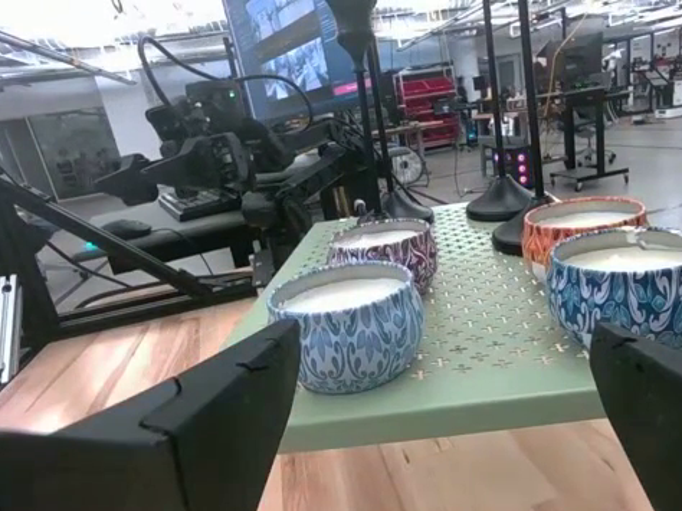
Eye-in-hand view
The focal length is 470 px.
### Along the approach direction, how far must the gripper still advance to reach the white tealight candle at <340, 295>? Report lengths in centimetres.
7.5 centimetres in the pointing direction.

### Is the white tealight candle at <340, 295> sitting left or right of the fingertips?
Left, I think.

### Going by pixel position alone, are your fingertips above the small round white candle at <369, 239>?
No.

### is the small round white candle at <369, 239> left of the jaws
Yes

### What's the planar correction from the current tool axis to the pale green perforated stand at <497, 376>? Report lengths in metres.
Shift 0.024 metres right and 0.044 metres down.

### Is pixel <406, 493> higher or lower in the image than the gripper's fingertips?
In the image, pixel <406, 493> appears lower than the gripper's fingertips.

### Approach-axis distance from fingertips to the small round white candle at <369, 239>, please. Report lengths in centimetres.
14.7 centimetres.

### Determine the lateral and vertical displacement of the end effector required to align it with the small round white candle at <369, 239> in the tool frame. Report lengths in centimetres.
The gripper should go 3.0 centimetres left and 2.2 centimetres down.

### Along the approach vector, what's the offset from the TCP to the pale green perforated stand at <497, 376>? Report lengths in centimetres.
5.0 centimetres in the pointing direction.

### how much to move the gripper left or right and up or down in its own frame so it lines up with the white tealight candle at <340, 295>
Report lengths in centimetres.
The in-plane displacement from the gripper axis to the white tealight candle at <340, 295> amounts to 3.6 centimetres left and 2.3 centimetres down.

